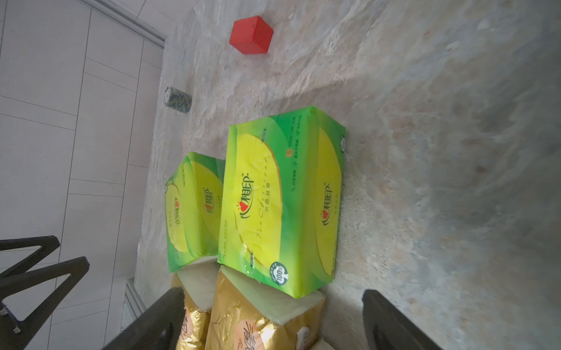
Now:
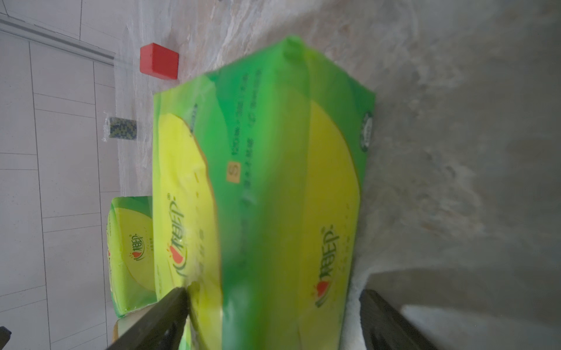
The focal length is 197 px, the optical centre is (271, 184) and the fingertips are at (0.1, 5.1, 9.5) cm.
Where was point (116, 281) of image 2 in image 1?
[190, 227]
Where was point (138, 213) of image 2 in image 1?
[210, 171]
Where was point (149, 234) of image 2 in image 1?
[217, 193]
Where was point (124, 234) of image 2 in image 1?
[199, 186]
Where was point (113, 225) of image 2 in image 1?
[189, 176]
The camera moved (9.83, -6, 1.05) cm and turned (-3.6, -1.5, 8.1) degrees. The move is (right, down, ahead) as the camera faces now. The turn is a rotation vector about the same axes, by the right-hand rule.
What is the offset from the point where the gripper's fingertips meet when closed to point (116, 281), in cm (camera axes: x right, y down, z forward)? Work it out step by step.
In image 1: (190, 227)
Lens distortion: small
With the camera's turn undone = (190, 227) rotated by (3.6, 1.5, -8.1) degrees = (203, 224)
Parallax in x = 203 − 116 = 87 px
Pixels from centre = 203 − 271 = -68 px
Depth = (focal length × move right − pixels from centre × move ahead) / parallax = (197 × 9.83 − (-68) × 1.05) / 87 = (1936.51 − (-71.4)) / 87 = 2007.91 / 87 = 23.1 cm
Right of the camera ≈ -18.3 cm
Down from the camera ≈ 10.6 cm
Offset = (right, down, depth) − fingertips = (-18.3, 10.6, 23.1) − (0.1, 5.1, 9.5) = (-18.4, 5.5, 13.6) cm
Between the fingers? no
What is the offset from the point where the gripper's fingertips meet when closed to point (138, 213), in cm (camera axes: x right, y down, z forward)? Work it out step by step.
In image 1: (210, 171)
Lens distortion: small
With the camera's turn undone = (210, 171) rotated by (3.6, 1.5, -8.1) degrees = (213, 167)
Parallax in x = 213 − 138 = 75 px
Pixels from centre = 213 − 271 = -58 px
Depth = (focal length × move right − pixels from centre × move ahead) / parallax = (197 × 9.83 − (-58) × 1.05) / 75 = (1936.51 − (-60.9)) / 75 = 1997.41 / 75 = 26.6 cm
Right of the camera ≈ -17.9 cm
Down from the camera ≈ 3.5 cm
Offset = (right, down, depth) − fingertips = (-17.9, 3.5, 26.6) − (0.1, 5.1, 9.5) = (-18.0, -1.6, 17.1) cm
Between the fingers? no
